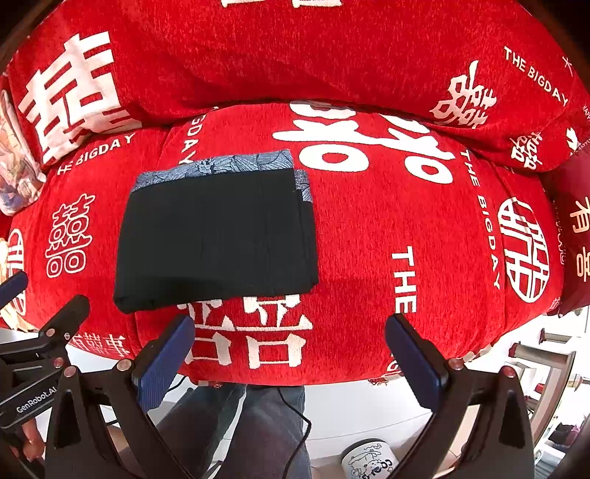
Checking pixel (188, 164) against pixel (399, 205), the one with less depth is pixel (188, 164).
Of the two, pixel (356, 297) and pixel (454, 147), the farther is pixel (454, 147).
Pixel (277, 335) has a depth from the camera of 311 mm.
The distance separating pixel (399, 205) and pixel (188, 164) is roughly 339 mm.
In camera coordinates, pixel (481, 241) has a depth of 340 mm.
